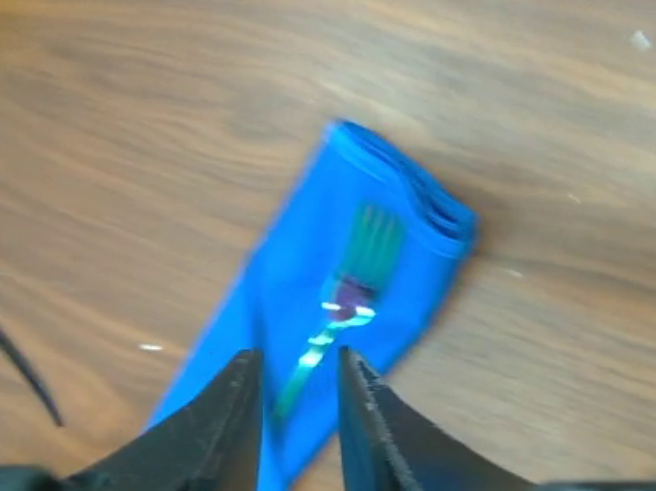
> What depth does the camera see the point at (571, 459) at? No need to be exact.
0.26 m
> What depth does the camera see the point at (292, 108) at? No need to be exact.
0.31 m
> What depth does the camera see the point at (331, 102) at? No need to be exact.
0.30 m
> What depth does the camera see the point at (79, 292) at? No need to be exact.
0.38 m
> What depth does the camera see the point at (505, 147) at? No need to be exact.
0.27 m
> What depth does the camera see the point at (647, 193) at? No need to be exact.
0.24 m
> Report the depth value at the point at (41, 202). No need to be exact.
0.40 m
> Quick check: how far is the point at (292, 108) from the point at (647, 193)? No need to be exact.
0.16 m
